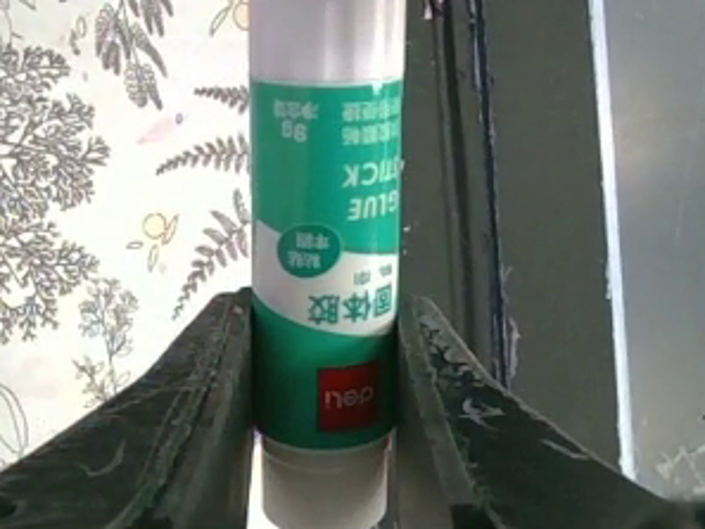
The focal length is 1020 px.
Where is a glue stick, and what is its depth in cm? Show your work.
Position in the image: (324, 15)
Opposite edges: (252, 257), (397, 257)
Apparent size = 397 - 252 = 145 px
True size ≈ 1.8 cm
Depth = focal length × true size / apparent size = 1020 × 1.8 / 145 = 12.7 cm
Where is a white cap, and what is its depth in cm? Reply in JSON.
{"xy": [324, 482], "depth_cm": 13.3}
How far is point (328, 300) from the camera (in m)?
0.126
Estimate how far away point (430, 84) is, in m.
0.363
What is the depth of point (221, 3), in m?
0.320
